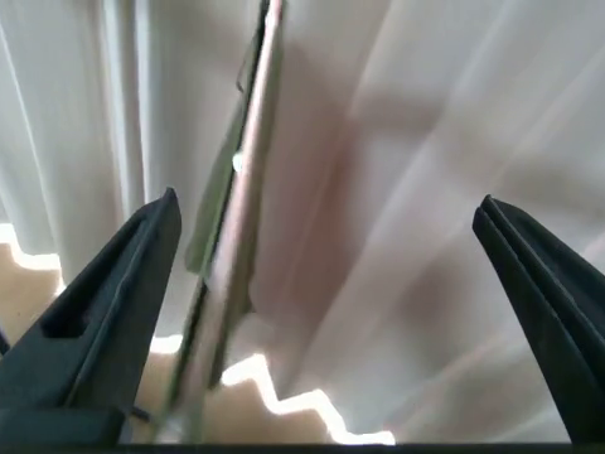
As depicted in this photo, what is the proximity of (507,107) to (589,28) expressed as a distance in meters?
0.081

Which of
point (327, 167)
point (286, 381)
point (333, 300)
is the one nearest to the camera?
point (327, 167)

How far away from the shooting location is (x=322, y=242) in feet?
1.906

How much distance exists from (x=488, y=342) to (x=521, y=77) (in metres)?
0.424

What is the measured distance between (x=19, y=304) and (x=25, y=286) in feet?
0.144

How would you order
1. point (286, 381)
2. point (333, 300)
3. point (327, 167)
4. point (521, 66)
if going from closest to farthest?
point (521, 66), point (327, 167), point (333, 300), point (286, 381)

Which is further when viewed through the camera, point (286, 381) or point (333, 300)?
point (286, 381)

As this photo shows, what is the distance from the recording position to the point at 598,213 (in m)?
0.414

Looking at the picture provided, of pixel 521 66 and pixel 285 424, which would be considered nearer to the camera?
pixel 521 66

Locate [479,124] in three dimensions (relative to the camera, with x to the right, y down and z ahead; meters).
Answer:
(0.167, -0.097, 0.383)

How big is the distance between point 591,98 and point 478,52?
4.06 inches

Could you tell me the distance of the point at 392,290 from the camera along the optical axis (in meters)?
0.606

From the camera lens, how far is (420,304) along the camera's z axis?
611 mm

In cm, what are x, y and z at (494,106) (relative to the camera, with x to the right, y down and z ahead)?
(17.4, -10.9, 36.7)

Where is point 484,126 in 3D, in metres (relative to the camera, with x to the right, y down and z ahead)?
(0.172, -0.095, 0.383)

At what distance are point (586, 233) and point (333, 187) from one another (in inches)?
11.09

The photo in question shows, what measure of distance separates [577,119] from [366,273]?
326 mm

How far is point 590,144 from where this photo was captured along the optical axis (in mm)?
368

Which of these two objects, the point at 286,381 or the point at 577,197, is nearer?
the point at 577,197

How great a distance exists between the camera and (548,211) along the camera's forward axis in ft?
1.418

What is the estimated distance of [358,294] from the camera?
0.641 m

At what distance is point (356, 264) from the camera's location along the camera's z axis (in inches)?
23.18

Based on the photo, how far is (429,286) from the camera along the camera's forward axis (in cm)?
57.6
